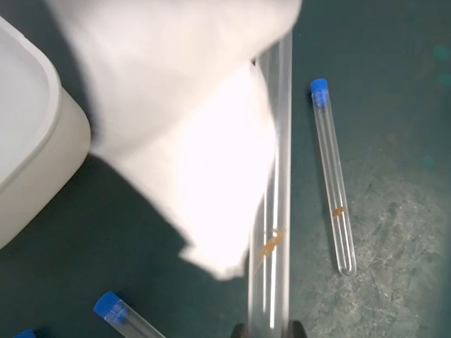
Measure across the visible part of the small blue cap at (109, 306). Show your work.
True size ≈ 2.4 cm
Endpoints: (99, 299), (126, 319)
Size in the image = √((126 - 99)² + (319 - 299)²) = 34 px
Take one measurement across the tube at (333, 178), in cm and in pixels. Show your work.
True size ≈ 16.1 cm
Endpoints: (318, 78), (348, 275)
Size in the image = √((348 - 318)² + (275 - 78)²) = 199 px
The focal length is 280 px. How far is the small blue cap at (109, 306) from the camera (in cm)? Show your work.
Distance from the camera = focal length × true size / size in the image = 280 × 2.4 / 34 = 19.8 cm
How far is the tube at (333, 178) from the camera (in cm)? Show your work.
Distance from the camera = focal length × true size / size in the image = 280 × 16.1 / 199 = 22.7 cm
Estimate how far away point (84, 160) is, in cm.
23.3
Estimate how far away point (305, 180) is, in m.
0.238
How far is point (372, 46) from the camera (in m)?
0.275
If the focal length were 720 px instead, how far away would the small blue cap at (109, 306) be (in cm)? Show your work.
Distance from the camera = focal length × true size / size in the image = 720 × 2.4 / 34 = 50.8 cm
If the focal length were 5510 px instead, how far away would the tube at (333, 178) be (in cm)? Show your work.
Distance from the camera = focal length × true size / size in the image = 5510 × 16.1 / 199 = 445.8 cm
